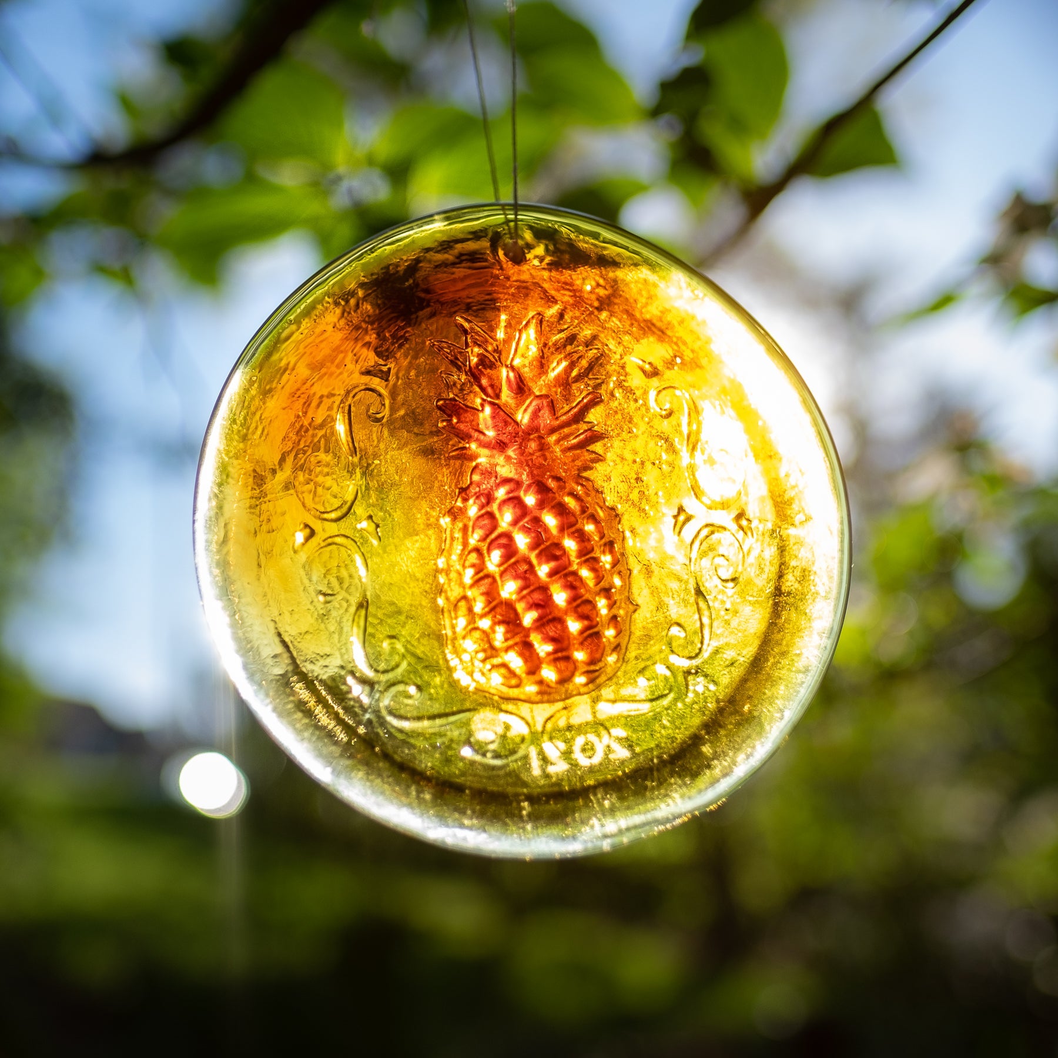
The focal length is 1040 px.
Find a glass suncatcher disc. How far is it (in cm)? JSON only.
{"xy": [523, 533], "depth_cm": 16.6}
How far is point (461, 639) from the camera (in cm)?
16.7
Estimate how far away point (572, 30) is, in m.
0.232
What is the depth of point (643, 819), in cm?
16.8
